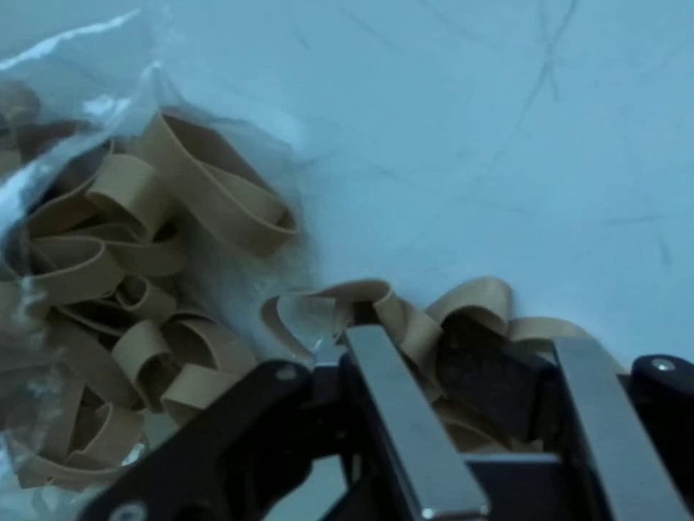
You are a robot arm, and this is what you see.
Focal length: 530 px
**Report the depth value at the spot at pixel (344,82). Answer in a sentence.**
From where the picture was taken, the spot at pixel (344,82) is about 14.1 centimeters away.

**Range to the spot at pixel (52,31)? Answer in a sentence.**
The z-distance from the camera to the spot at pixel (52,31) is 16.2 centimeters.

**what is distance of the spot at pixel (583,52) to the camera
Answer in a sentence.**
Along the camera's viewing axis, the spot at pixel (583,52) is 12.1 centimeters out.

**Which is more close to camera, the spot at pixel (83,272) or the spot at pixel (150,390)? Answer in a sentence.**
For the spot at pixel (83,272) versus the spot at pixel (150,390), closer to the camera is the spot at pixel (83,272).

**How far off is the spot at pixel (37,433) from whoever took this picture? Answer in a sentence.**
From the viewpoint of this photo, the spot at pixel (37,433) is 16.6 centimeters away.

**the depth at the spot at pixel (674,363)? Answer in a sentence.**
The camera is separated from the spot at pixel (674,363) by 12.8 centimeters.

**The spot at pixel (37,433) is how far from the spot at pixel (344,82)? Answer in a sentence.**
The distance of the spot at pixel (344,82) from the spot at pixel (37,433) is about 14.6 centimeters.

